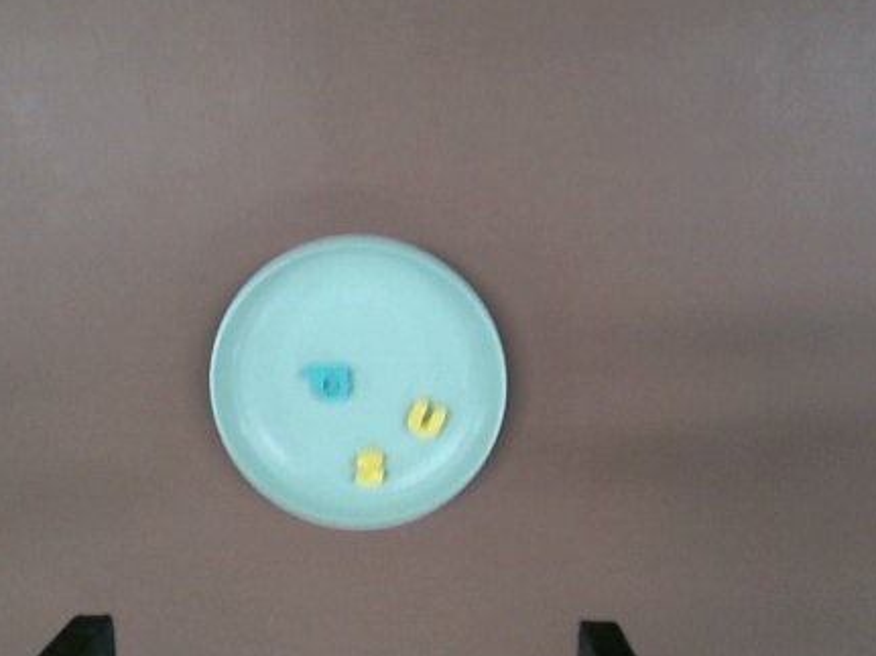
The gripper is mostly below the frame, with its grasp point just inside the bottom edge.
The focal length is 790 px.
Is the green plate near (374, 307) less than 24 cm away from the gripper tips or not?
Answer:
no
